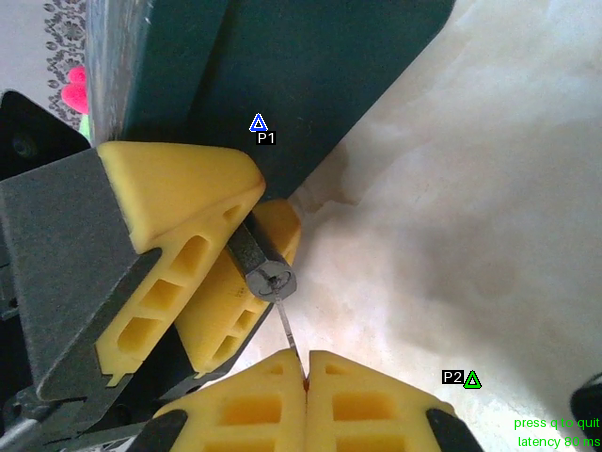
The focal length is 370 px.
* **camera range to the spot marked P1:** 0.11 meters
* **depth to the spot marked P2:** 0.10 meters
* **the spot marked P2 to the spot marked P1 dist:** 0.09 meters
